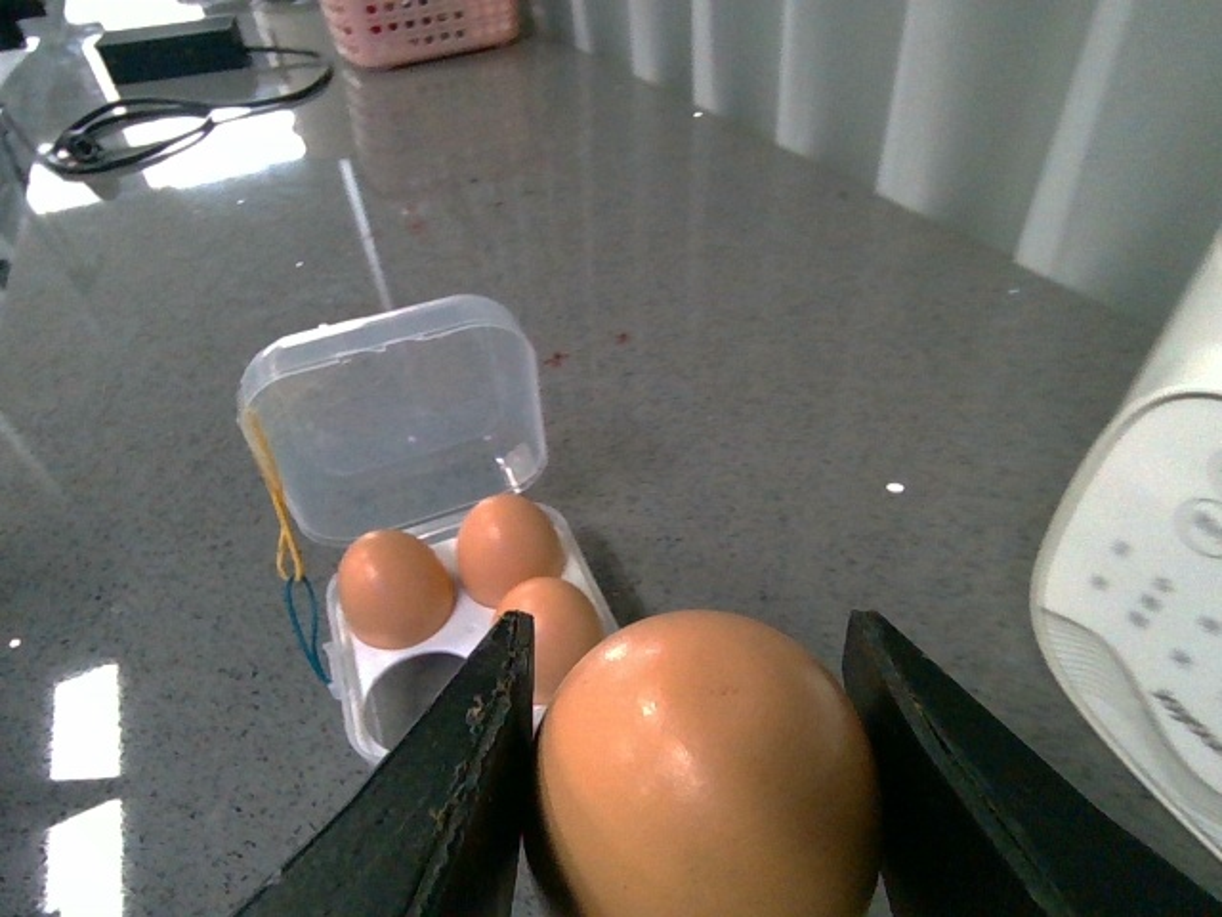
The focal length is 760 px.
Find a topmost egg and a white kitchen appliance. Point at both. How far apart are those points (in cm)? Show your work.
Topmost egg: pixel (510, 545), depth ~ 28.4 cm
White kitchen appliance: pixel (1127, 587), depth ~ 23.6 cm
Offset across the image ~ 19.9 cm
Depth offset = 28.4 - 23.6 = 4.8 cm
Straight-line distance = sqrt(offset across the image**2 + depth offset**2) = sqrt(19.9**2 + 4.8**2) = 20.5 cm
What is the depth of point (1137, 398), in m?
0.227
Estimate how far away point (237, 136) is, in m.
0.841
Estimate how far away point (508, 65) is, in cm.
98.2
